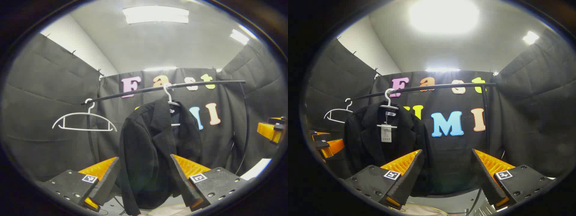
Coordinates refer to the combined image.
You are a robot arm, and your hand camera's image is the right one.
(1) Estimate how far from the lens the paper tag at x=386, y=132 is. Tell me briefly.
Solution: The paper tag at x=386, y=132 has a depth from the camera of 39.8 centimetres.
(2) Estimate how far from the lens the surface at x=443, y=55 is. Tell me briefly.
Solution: The surface at x=443, y=55 has a depth from the camera of 210.7 centimetres.
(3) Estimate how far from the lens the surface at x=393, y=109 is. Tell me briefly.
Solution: The surface at x=393, y=109 has a depth from the camera of 43.5 centimetres.
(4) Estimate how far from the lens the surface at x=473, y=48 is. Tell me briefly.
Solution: The surface at x=473, y=48 has a depth from the camera of 169.9 centimetres.
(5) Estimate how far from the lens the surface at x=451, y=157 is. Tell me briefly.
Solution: The surface at x=451, y=157 has a depth from the camera of 85.5 centimetres.
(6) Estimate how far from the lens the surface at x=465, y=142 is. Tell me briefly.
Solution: The surface at x=465, y=142 has a depth from the camera of 89.8 centimetres.
